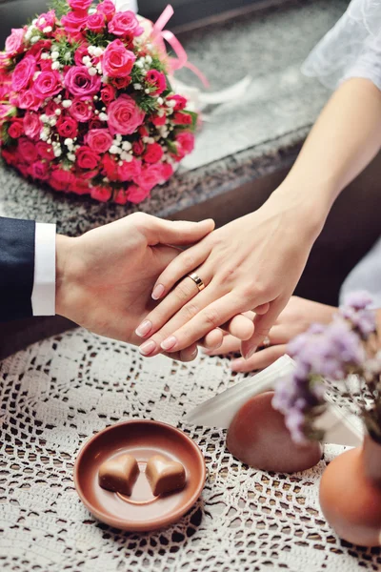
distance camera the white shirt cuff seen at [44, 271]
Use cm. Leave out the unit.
86.2

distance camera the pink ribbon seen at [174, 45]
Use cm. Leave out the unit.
100.1

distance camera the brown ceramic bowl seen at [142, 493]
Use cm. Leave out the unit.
74.5

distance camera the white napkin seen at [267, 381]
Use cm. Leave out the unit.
82.1

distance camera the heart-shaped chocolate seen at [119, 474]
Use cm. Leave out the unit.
73.4

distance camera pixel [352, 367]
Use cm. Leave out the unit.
62.9

